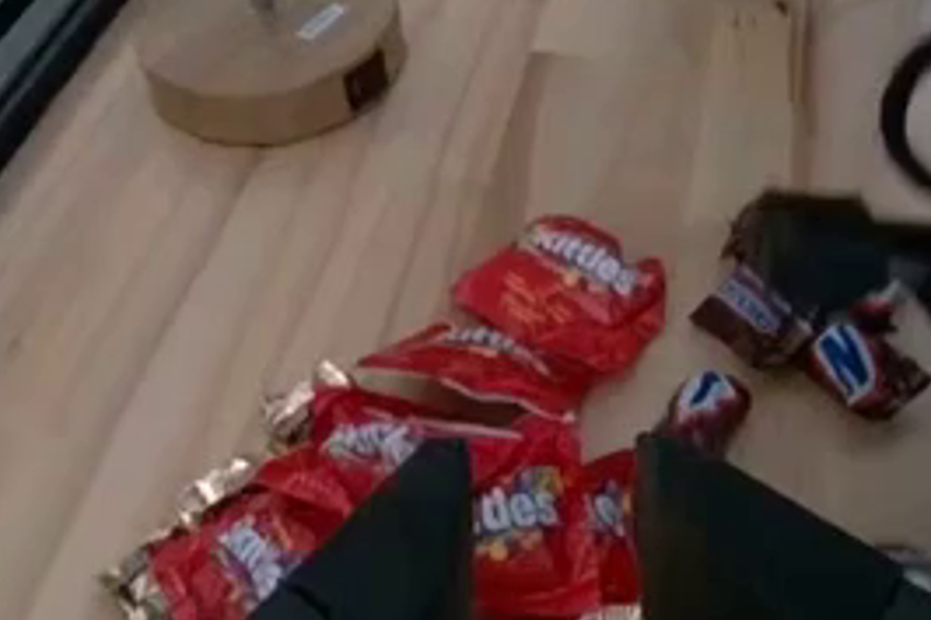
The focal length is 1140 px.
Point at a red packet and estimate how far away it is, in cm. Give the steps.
Position in the image: (561, 295)
Edge pixels: (503, 253), (652, 338)
Apparent size = √((652 - 503)² + (338 - 253)²) = 172 px
Actual size ≈ 7.2 cm
Distance = focal length · actual size / apparent size = 1140 · 7.2 / 172 = 47.7 cm
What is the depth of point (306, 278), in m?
0.507
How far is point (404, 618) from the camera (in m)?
0.069
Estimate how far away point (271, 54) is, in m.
0.569
